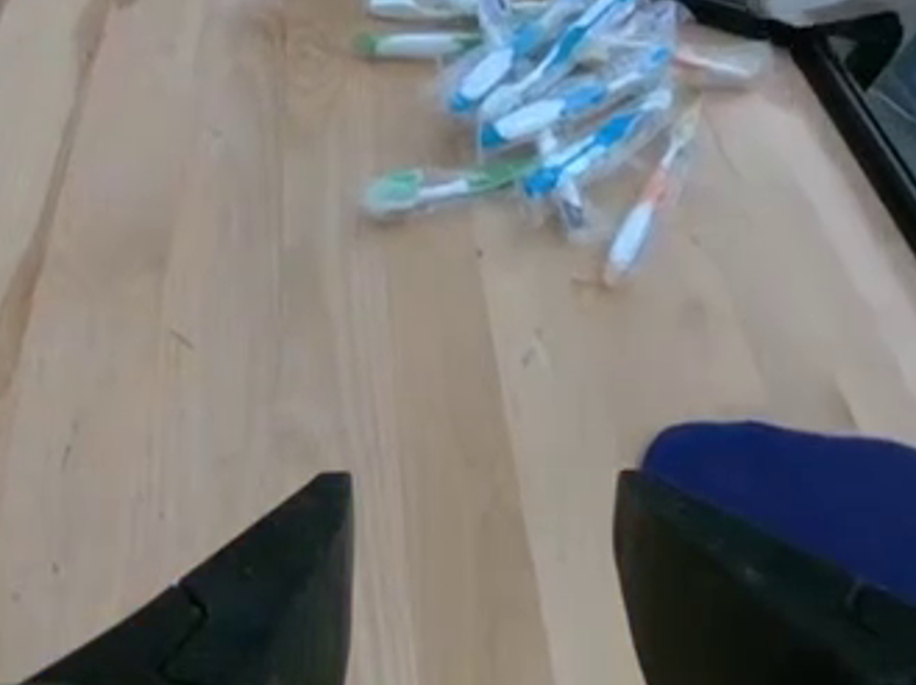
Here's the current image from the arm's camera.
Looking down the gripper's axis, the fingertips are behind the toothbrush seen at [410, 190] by 33.8 centimeters.
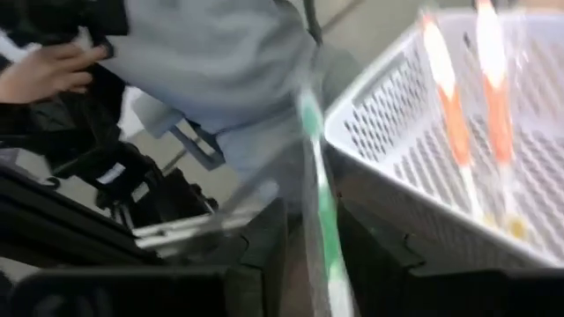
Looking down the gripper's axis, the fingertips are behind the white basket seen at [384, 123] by 14.7 centimeters.
